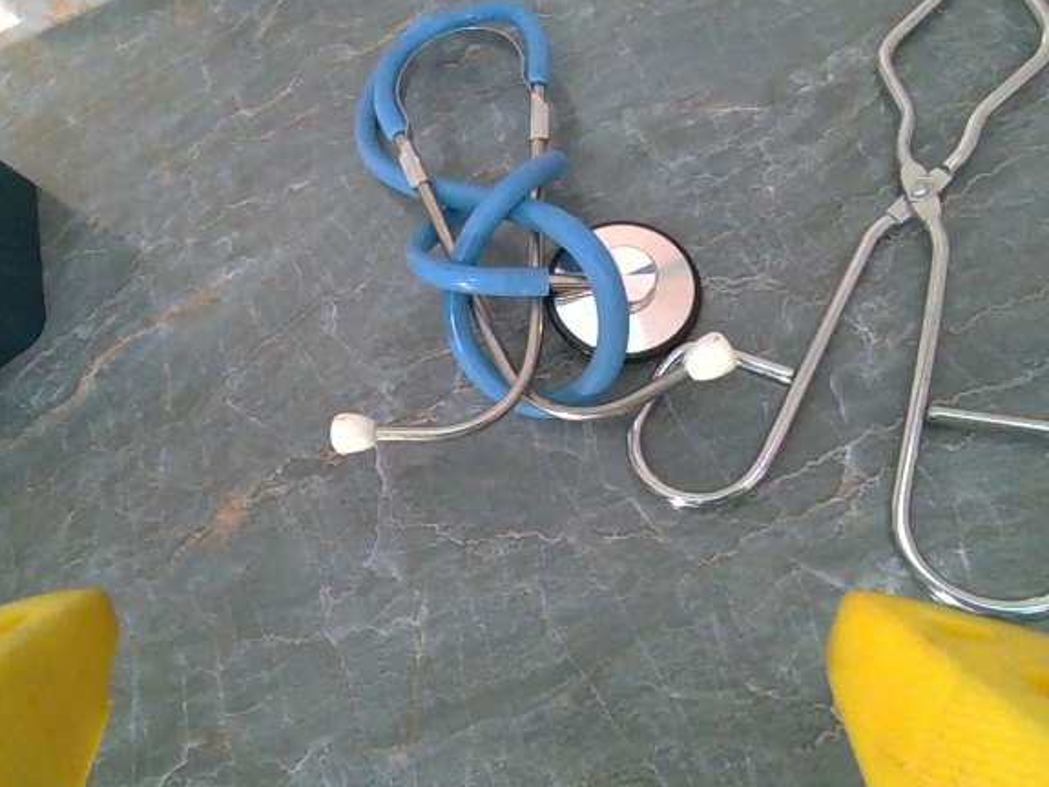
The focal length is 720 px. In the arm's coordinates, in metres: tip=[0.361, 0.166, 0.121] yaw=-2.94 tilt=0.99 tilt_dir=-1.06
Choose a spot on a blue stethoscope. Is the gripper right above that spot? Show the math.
Blue stethoscope: pixel (617, 289)
Where the gripper would land: (650, 669)
Offset right in the picture ≈ 0.008 m (measured parallel to the ground, though from here the point appears left of the landing spot)
Offset up in the picture ≈ 0.094 m
Picture right, in the arm's axes = (cos(yaw), sin(yaw)) = (cos(-2.94), sin(-2.94)) = (-0.980, -0.200)
Picture up, in the arm's axes = (-sin(yaw), cos(yaw)) = (0.200, -0.980)
Move = offset right × picture right + offset up × picture up = 0.008 × (-0.980, -0.200) + 0.094 × (0.200, -0.980) = (0.011, -0.094) m
Goal = tip + move = (0.361, 0.166) + (0.011, -0.094) = (0.372, 0.072) m
Distance to move = √(0.011² + (-0.094)²) = 0.095 m
Lined up (within 0.02 m)? 0.095 ≥ 0.02, so no
